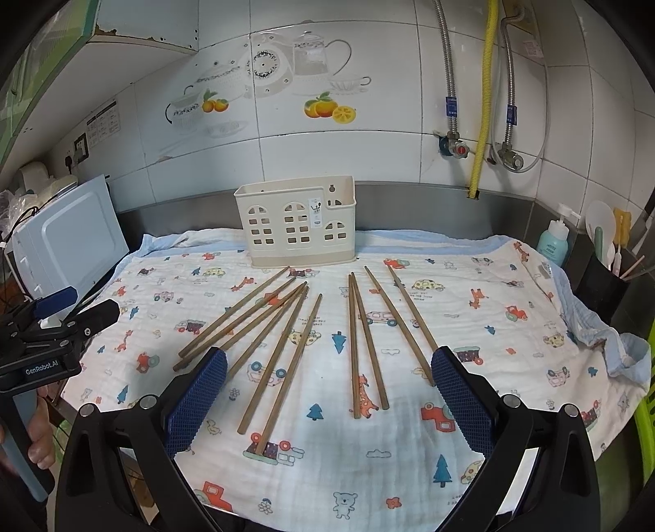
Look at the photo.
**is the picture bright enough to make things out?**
yes, the scene is evenly and brightly lit, so things are easy to make out.

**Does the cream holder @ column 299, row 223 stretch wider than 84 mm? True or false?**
true

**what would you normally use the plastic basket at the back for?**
holding or storing small items

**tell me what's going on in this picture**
two dark gripper jaws reach over a white cloth printed with cars, trees and animals, where a bunch of thin wooden sticks lies in front of a cream plastic basket by a tiled wall.

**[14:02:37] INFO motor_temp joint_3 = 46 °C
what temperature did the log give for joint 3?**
the log gave 46 °c for joint 3.

